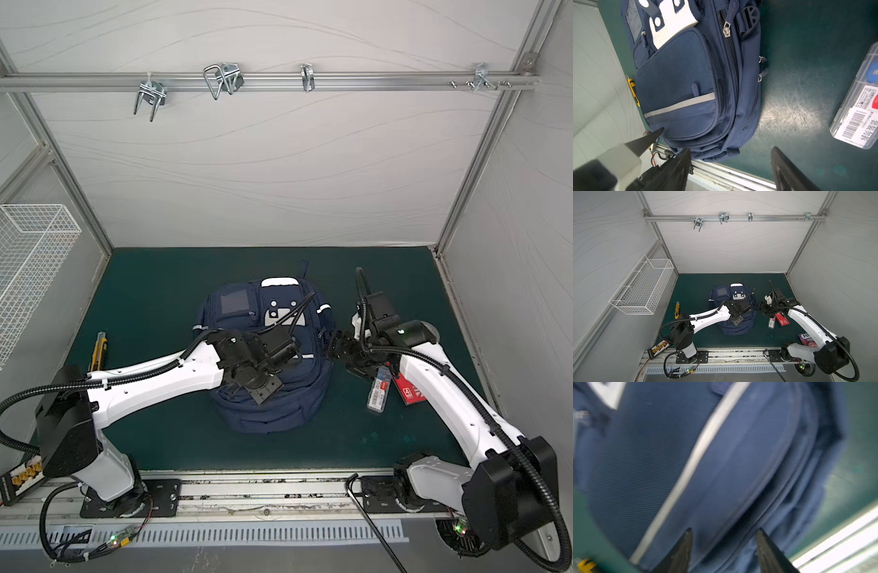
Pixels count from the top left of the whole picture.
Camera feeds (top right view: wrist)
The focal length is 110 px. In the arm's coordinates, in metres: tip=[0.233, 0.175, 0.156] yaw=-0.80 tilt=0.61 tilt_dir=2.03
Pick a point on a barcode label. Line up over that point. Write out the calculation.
Barcode label: pixel (856, 109)
Going straight down, the gripper lands at: (769, 101)
Error right in the picture ≈ 0.112 m
Error up in the picture ≈ 0.016 m (as if seen from straight overhead; perspective puts the point's pixel below the landing spot)
Picture right, in the arm's axes = (cos(yaw), sin(yaw)) = (cos(-0.80), sin(-0.80)) = (0.697, -0.717)
Picture up, in the arm's axes = (-sin(yaw), cos(yaw)) = (0.717, 0.697)
Move = error right × picture right + error up × picture up = 0.112 × (0.697, -0.717) + 0.016 × (0.717, 0.697) = (0.090, -0.069) m
Target = tip + move = (0.233, 0.175) + (0.090, -0.069) = (0.323, 0.106) m
Length of the move = √(0.090² + (-0.069)²) = 0.113 m
Lined up before the move (within 0.02 m)? 0.113 ≥ 0.02, so no
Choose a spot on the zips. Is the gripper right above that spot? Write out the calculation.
Zips: pixel (727, 29)
Going straight down, the gripper lands at: (769, 101)
Error right in the picture ≈ -0.047 m
Error up in the picture ≈ 0.110 m
Picture right, in the arm's axes = (cos(yaw), sin(yaw)) = (cos(-0.80), sin(-0.80)) = (0.697, -0.717)
Picture up, in the arm's axes = (-sin(yaw), cos(yaw)) = (0.717, 0.697)
Move = error right × picture right + error up × picture up = -0.047 × (0.697, -0.717) + 0.110 × (0.717, 0.697) = (0.046, 0.110) m
Target = tip + move = (0.233, 0.175) + (0.046, 0.110) = (0.279, 0.285) m
Length of the move = √(0.046² + 0.110²) = 0.119 m
Lined up (within 0.02 m)? 0.119 ≥ 0.02, so no
